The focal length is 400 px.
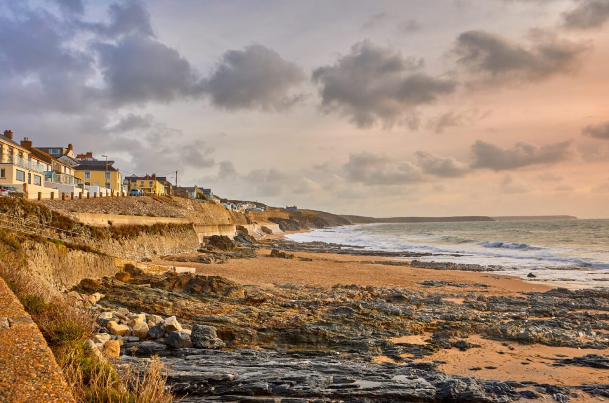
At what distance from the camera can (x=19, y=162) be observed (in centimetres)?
4028

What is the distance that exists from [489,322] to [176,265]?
64.0 feet

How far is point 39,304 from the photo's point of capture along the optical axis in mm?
8141

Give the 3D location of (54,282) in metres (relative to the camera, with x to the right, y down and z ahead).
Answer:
(-9.82, 3.19, 15.62)

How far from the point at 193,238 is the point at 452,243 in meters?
44.1

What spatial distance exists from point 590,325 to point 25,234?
73.2 ft

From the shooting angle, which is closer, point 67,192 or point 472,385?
point 472,385

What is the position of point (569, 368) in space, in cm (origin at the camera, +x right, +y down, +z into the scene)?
(682, 431, 1024)

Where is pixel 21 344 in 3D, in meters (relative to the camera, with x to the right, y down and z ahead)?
(-3.84, 1.95, 5.39)

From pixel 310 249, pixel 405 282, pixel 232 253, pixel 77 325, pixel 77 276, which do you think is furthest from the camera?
pixel 310 249

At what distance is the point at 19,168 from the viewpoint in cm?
3988

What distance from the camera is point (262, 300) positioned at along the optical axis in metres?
17.4

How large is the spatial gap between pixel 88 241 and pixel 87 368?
1839cm

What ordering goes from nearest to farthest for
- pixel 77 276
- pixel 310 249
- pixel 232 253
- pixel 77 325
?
pixel 77 325 < pixel 77 276 < pixel 232 253 < pixel 310 249

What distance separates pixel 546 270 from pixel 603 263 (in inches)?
286

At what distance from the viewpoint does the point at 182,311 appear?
48.3ft

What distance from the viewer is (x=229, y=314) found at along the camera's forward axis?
14.5 meters

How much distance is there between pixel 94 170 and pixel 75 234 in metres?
48.7

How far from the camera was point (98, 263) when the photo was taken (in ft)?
62.0

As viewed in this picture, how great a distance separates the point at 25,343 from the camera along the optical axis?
547 centimetres

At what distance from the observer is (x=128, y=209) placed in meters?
41.8

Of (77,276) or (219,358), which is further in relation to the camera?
(77,276)

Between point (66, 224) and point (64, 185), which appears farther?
point (64, 185)
